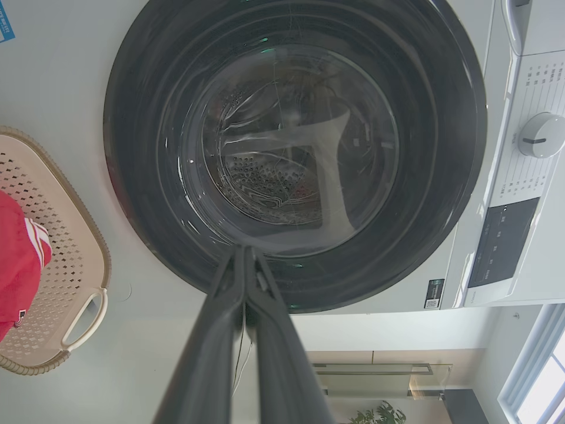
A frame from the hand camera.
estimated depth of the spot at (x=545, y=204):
0.407 m
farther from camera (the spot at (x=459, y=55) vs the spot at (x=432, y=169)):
The spot at (x=432, y=169)
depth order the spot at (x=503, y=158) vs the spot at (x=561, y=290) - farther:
The spot at (x=561, y=290)
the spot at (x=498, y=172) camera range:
0.384 m
